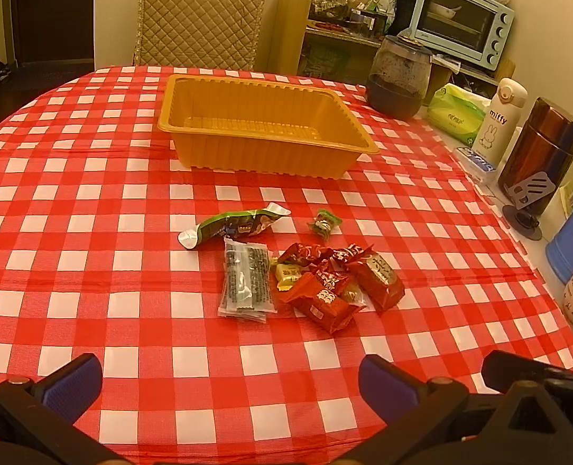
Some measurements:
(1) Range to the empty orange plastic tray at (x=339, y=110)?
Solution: 60.4cm, roughly.
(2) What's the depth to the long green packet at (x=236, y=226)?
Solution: The camera is 40.2cm from the long green packet at (x=236, y=226).
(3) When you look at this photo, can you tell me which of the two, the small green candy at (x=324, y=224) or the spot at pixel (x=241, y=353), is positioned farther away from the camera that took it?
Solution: Probably the small green candy at (x=324, y=224).
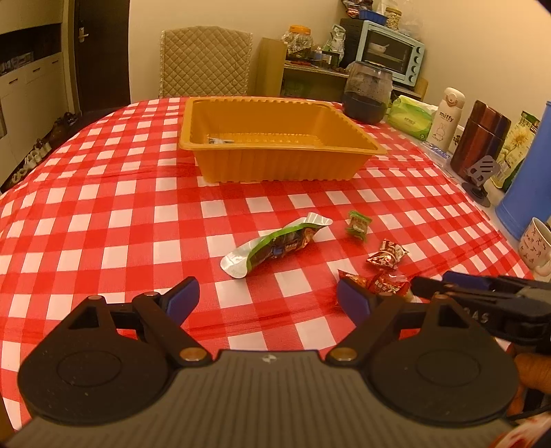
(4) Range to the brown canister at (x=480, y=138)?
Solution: 43.6cm, roughly.
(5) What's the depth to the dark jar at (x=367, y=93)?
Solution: The camera is 58.1cm from the dark jar at (x=367, y=93).
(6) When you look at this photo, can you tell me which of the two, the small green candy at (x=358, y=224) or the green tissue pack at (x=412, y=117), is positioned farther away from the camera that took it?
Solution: Probably the green tissue pack.
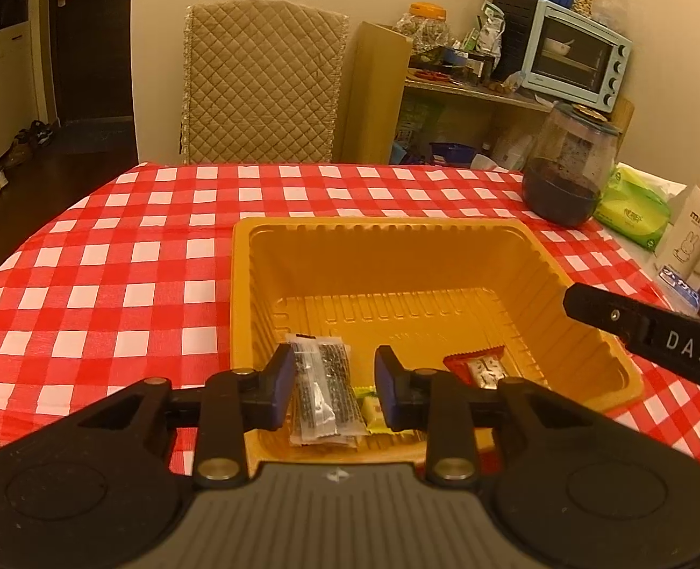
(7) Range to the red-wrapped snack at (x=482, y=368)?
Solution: 28.5cm, roughly.
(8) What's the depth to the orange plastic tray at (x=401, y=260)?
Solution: The camera is 36.0cm from the orange plastic tray at (x=401, y=260).
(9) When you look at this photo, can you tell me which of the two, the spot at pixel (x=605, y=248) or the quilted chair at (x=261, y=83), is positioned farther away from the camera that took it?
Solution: Probably the quilted chair at (x=261, y=83).
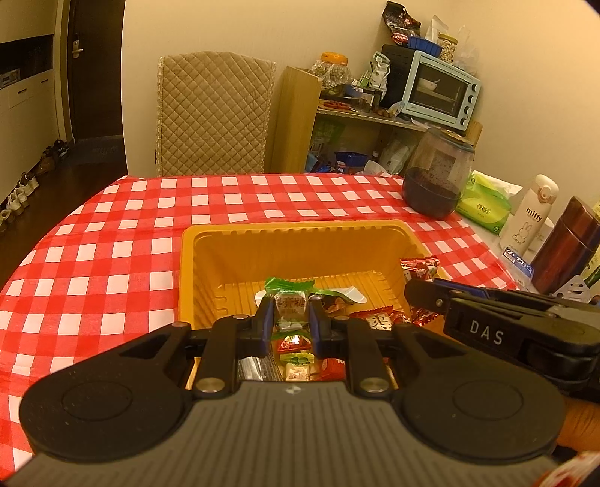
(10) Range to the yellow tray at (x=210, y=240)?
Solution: 29.0cm, roughly.
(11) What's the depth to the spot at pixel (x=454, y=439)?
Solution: The camera is 3.6cm from the spot at pixel (x=454, y=439).
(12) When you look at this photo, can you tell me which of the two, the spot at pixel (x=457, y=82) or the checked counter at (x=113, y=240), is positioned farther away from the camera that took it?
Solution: Probably the spot at pixel (x=457, y=82).
